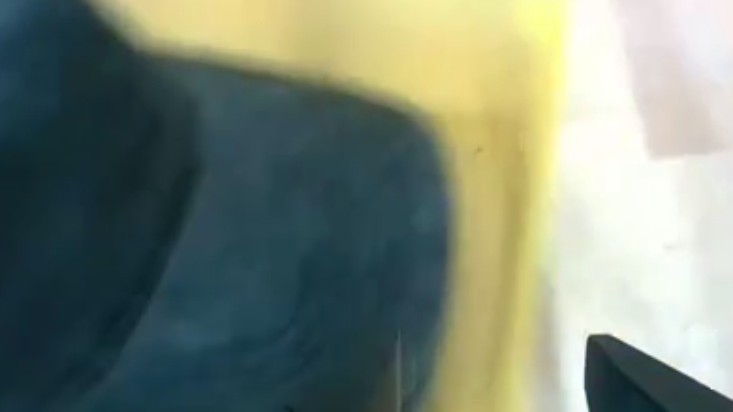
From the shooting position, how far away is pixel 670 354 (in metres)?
0.190

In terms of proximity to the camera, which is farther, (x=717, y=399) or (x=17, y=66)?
(x=17, y=66)

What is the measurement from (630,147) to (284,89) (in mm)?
131

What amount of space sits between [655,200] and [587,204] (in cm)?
2.4

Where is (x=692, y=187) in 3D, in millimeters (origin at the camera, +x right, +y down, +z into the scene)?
(119, -7, 209)

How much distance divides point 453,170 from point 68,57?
13.1 cm

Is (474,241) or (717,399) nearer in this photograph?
(717,399)

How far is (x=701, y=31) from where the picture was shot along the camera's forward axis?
0.231 metres

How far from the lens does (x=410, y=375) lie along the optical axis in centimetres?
20.2

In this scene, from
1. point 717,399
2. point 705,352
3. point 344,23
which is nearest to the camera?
point 717,399

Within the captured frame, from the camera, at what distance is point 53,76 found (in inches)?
7.84

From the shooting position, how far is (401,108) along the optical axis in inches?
9.37

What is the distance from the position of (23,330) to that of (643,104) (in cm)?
22.4

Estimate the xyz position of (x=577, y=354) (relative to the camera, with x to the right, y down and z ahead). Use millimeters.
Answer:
(72, 50, 196)

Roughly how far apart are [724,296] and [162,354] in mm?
190

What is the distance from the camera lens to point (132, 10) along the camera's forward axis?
290 mm

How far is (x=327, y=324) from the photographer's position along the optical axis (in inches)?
8.25

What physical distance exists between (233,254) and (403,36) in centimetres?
11.3

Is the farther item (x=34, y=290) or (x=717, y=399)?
(x=34, y=290)

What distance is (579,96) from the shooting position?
0.758 feet

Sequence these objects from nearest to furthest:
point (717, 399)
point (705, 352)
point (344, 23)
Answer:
point (717, 399), point (705, 352), point (344, 23)

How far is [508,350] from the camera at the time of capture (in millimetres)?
202

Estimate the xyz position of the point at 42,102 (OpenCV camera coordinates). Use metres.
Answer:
(-0.095, -0.030, 0.196)
